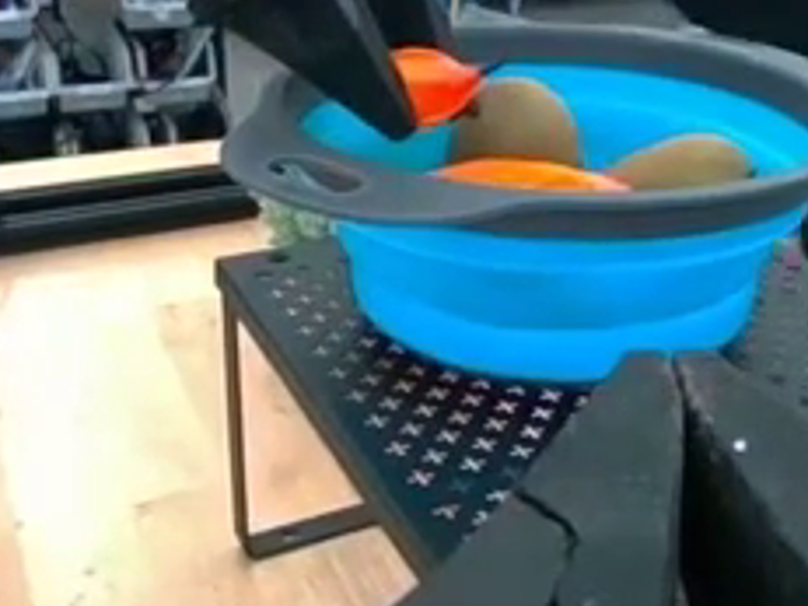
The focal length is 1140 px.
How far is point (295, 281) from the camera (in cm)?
42.9
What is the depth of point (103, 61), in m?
2.310
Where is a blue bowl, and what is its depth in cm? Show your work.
Pixel: (529, 285)
Edges: (259, 191), (804, 214)
Span in the image = sqrt((804 - 259)^2 + (214 - 191)^2) = 545 px
True span ≈ 15.6 cm
Depth = focal length * true span / span in the image = 1140 * 15.6 / 545 = 32.6 cm
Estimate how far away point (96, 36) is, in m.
2.289
